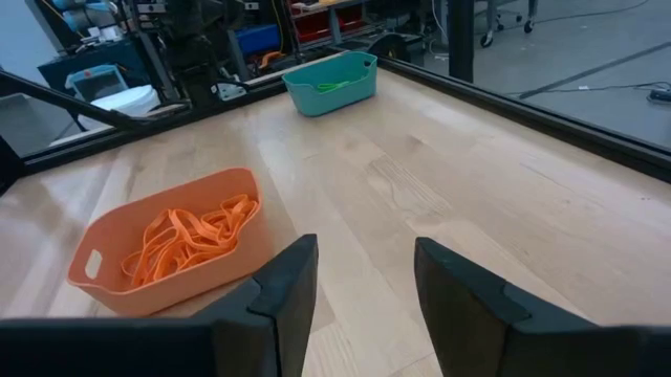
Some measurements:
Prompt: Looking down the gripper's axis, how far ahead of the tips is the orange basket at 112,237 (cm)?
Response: In the pointing direction, the distance still to close between the jaws and the orange basket at 112,237 is 18.8cm.

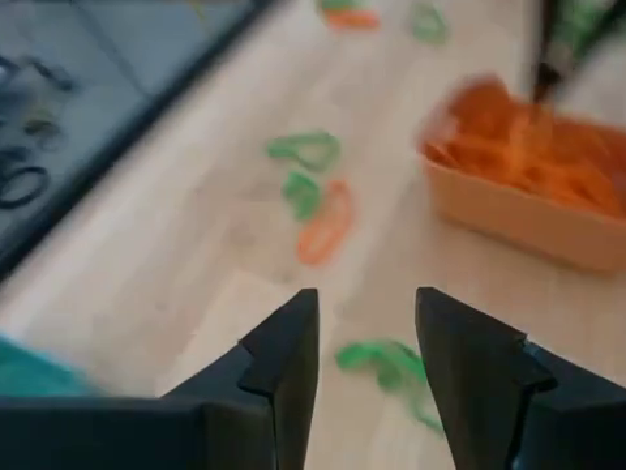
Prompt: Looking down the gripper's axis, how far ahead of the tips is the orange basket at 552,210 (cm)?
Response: In the pointing direction, the distance still to close between the jaws and the orange basket at 552,210 is 12.2cm.

